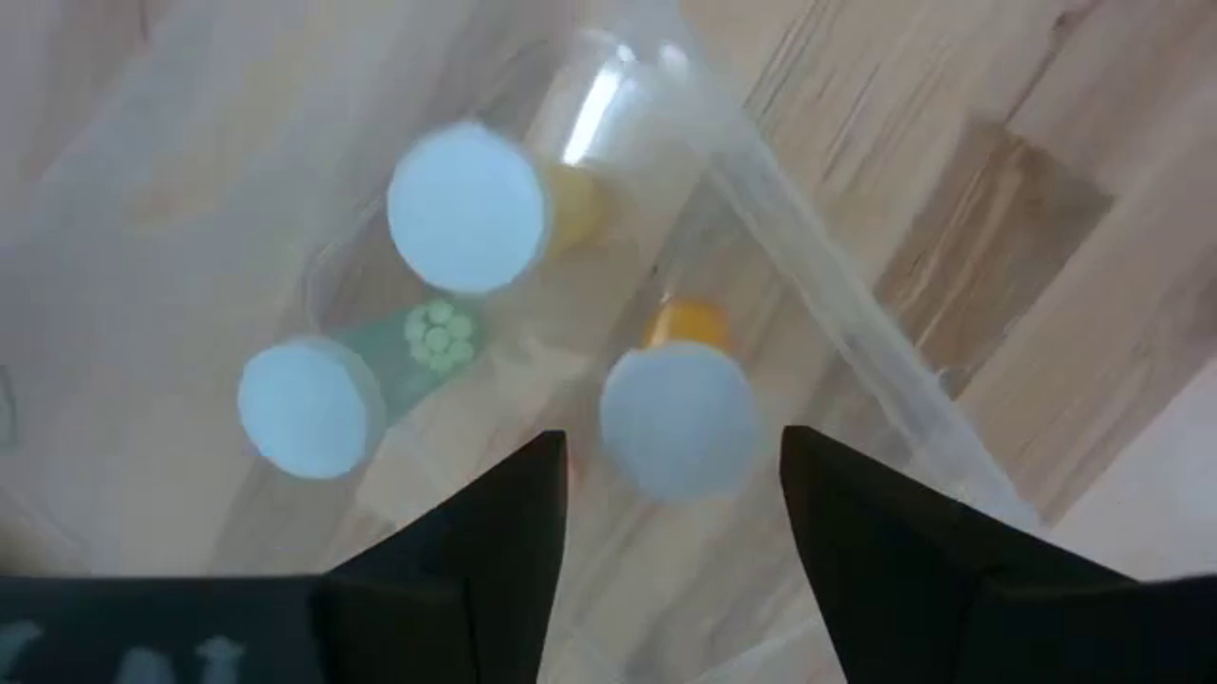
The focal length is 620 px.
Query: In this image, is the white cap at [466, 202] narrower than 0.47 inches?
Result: No.
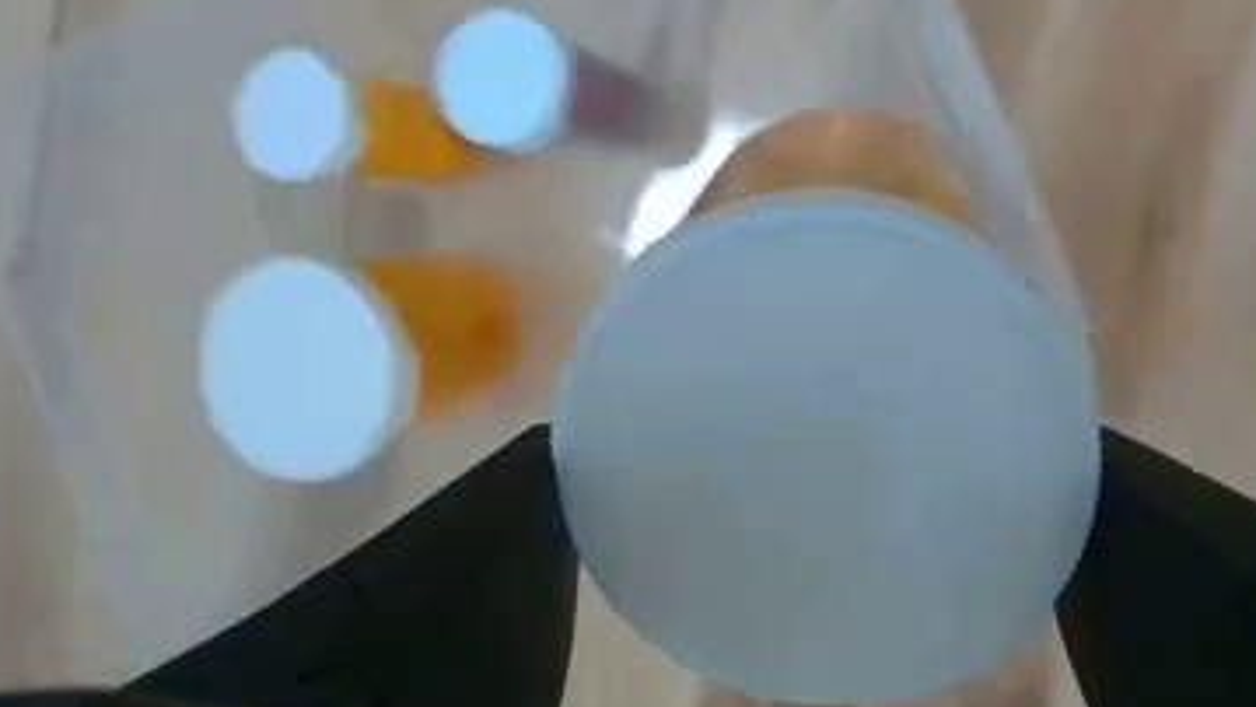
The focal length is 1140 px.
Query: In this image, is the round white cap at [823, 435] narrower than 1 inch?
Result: No.
